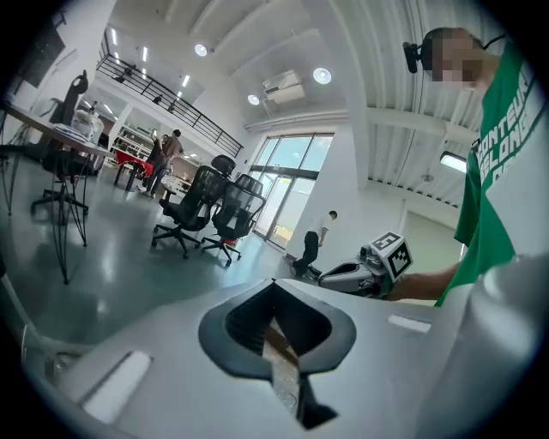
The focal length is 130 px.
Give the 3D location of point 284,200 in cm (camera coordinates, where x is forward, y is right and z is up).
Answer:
(433.6, 36.0, 60.9)

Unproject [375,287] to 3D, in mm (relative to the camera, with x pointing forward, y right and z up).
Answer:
(198, 199, -137)

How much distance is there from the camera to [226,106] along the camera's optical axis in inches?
186.34

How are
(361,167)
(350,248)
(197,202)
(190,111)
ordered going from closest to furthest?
(197,202), (361,167), (350,248), (190,111)

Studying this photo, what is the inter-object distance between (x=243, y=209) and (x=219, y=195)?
0.332m

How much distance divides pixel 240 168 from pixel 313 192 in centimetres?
391.5

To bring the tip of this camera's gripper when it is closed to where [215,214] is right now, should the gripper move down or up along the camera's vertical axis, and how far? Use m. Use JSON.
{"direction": "up", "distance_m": 0.097}

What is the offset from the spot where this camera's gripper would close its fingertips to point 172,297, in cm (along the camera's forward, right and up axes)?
(57.7, -71.2, -50.0)

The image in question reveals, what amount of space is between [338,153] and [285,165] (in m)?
2.016

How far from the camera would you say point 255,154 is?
18.753 ft

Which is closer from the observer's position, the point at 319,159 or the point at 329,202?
the point at 329,202

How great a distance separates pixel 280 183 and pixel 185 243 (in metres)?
3.821

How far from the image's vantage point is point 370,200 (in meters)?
2.590

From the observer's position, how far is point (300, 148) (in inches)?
177.25

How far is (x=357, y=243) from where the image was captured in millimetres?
2548

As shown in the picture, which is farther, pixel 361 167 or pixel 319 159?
pixel 319 159

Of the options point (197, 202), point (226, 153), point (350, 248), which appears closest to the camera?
point (197, 202)

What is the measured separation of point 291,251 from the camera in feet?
11.055

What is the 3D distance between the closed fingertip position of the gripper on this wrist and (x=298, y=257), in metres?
3.308

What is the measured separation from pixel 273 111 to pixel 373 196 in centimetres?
541.4

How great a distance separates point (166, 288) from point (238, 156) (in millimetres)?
6699

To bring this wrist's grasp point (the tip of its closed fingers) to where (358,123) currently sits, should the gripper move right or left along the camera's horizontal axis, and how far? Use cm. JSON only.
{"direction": "right", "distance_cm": 106.5}

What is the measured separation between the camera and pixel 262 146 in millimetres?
5793

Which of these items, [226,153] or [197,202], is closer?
[197,202]

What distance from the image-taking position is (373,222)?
2.451m

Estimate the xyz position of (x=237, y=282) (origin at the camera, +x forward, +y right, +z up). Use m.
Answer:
(1.303, -0.398, -0.704)

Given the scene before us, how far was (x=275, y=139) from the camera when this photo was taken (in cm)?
550.3
